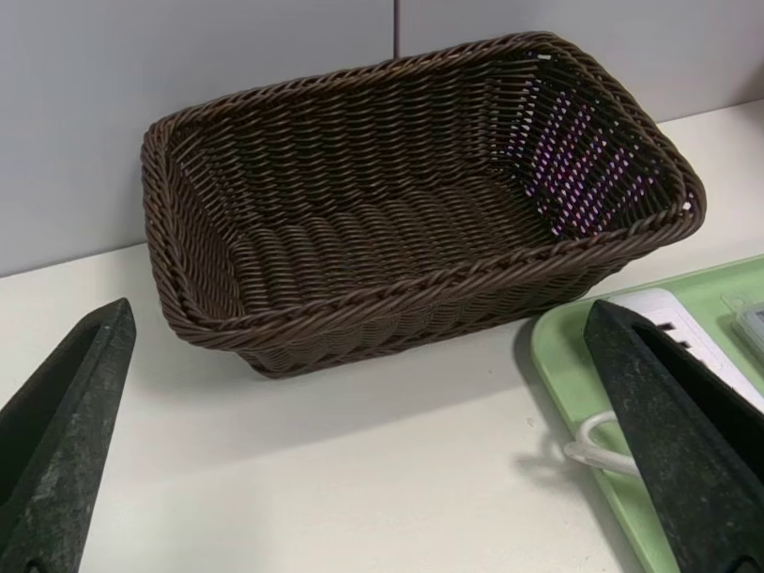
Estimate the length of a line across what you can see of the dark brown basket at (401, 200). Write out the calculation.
Real span: about 29.8 cm
Edges: (151, 258), (671, 145)
Apparent span = sqrt((671 - 151)^2 + (258 - 145)^2) = 532 px
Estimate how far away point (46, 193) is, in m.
0.43
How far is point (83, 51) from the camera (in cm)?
36.5
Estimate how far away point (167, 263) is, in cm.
33.1
